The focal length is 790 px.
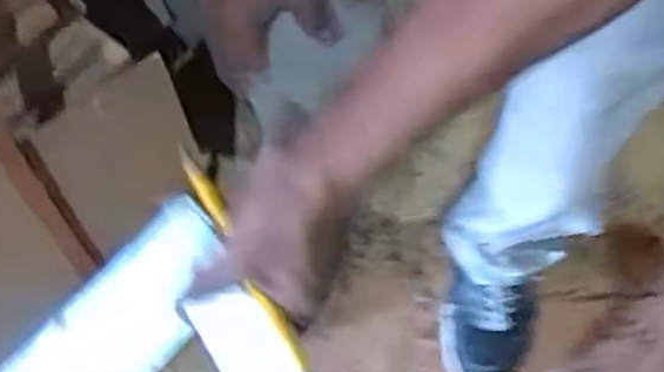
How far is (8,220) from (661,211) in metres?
0.845

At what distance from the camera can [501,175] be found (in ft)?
2.524

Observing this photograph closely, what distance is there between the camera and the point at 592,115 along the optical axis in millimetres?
648

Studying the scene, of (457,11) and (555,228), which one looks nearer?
(457,11)

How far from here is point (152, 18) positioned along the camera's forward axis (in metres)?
1.011

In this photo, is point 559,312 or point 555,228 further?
point 559,312

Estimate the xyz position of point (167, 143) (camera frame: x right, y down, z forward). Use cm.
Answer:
(-17.6, -4.5, 84.9)

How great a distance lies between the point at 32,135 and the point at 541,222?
0.493 metres

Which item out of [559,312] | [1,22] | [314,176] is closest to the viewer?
[314,176]

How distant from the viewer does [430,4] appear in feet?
1.240

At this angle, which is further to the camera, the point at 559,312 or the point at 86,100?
the point at 559,312

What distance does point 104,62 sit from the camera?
2.813 ft

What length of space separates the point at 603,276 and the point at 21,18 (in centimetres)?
77.7

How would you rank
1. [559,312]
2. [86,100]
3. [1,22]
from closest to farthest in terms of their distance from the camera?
[1,22], [86,100], [559,312]

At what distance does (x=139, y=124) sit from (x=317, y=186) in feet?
1.560

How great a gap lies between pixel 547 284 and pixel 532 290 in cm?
4.0

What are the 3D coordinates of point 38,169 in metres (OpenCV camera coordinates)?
(-0.288, -0.016, 0.777)

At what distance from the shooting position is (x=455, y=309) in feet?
3.310

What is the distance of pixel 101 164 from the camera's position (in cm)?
81.2

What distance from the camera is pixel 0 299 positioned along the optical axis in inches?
34.18

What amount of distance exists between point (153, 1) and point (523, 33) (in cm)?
74.0

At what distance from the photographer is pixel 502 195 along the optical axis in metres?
0.769

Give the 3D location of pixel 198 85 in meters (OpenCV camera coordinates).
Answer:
(-0.173, -0.131, 1.022)
